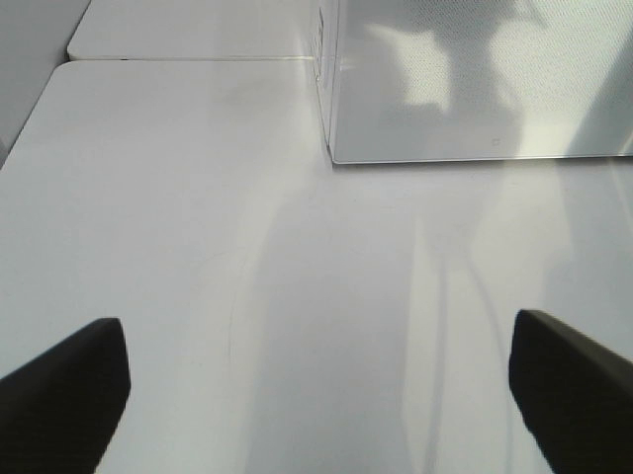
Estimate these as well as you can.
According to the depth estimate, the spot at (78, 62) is 70.8 cm from the camera.
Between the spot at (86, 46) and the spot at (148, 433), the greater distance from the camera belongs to the spot at (86, 46).
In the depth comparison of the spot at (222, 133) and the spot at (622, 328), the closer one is the spot at (622, 328).
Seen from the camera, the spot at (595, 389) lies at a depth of 8.9 cm.
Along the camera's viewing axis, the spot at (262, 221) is 50.2 cm out.
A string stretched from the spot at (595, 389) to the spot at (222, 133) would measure 55.5 cm.
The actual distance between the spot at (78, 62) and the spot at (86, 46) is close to 4.5 cm.
